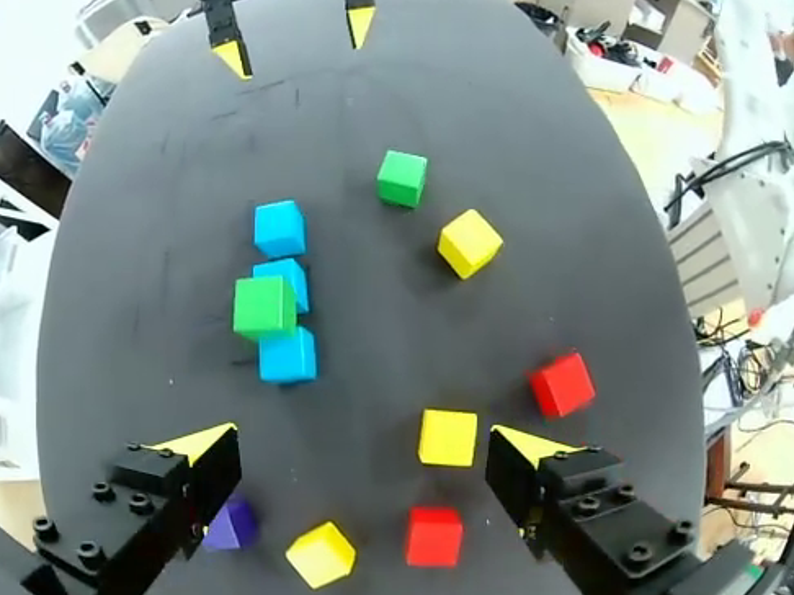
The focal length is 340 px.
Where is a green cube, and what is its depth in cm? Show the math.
Pixel: (265, 301)
Opposite edges: (265, 277), (265, 337)
Size in the image = 337 - 277 = 60 px
Real size: about 3.4 cm
Depth = focal length * real size / size in the image = 340 * 3.4 / 60 = 19.3 cm
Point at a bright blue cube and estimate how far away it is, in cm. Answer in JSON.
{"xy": [278, 219], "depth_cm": 23.4}
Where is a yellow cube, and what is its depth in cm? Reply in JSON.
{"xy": [468, 241], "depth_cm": 21.3}
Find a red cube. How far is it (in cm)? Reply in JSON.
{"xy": [435, 527], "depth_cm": 16.7}
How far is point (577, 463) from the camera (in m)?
0.067
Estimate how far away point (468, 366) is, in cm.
22.1
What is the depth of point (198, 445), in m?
0.082
